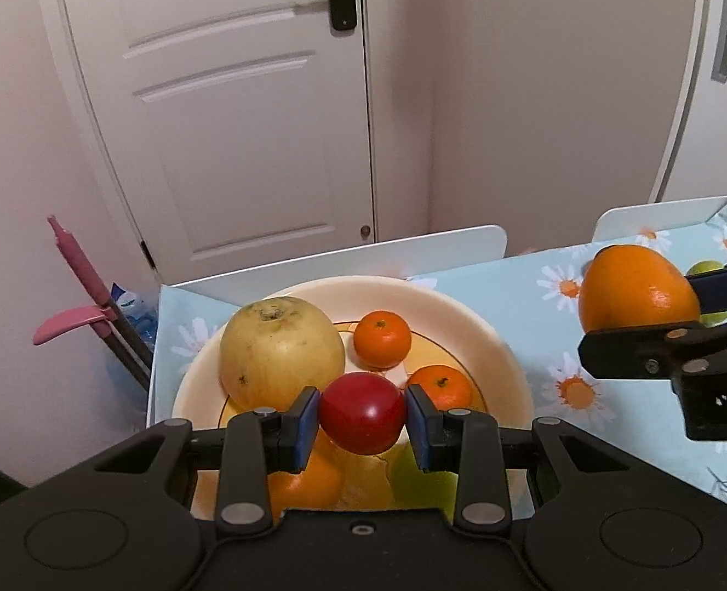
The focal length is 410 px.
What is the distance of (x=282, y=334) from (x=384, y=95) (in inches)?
40.70

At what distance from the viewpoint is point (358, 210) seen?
1.32 m

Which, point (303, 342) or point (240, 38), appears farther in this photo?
point (240, 38)

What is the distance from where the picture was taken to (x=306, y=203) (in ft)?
4.09

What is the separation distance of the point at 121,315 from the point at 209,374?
0.843 feet

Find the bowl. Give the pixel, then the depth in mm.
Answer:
(501, 357), 231 mm

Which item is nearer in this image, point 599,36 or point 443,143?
point 599,36

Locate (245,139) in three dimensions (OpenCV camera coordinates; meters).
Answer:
(-0.327, -0.434, 1.050)

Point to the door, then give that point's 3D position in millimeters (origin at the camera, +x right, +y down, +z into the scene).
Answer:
(238, 88), at (-329, -545, 945)

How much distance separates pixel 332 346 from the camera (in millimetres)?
221

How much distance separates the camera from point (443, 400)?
0.695 ft

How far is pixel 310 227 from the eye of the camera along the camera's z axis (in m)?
1.31

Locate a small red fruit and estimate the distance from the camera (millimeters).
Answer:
(362,413), 132 millimeters

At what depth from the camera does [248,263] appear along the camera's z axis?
1.35 meters

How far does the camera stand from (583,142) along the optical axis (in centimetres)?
55.0

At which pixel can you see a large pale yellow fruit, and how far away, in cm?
(281, 354), 20.4 cm

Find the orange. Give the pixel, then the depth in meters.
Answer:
(637, 296), 0.125 meters

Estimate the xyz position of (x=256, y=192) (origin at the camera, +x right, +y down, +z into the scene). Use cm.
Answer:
(-32.2, -31.0, 117.5)

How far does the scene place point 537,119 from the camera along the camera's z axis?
65.5 centimetres

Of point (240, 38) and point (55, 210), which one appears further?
point (240, 38)

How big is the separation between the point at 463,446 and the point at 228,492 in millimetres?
51

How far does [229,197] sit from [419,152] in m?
0.60
